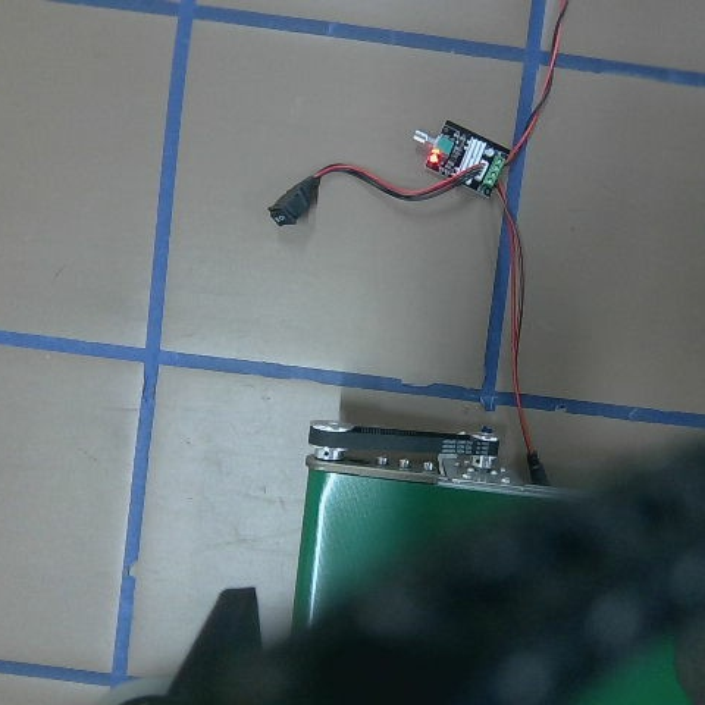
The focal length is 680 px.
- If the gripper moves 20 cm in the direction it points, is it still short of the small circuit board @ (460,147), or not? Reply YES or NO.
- YES
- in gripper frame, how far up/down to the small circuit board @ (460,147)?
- up by 16.3 cm
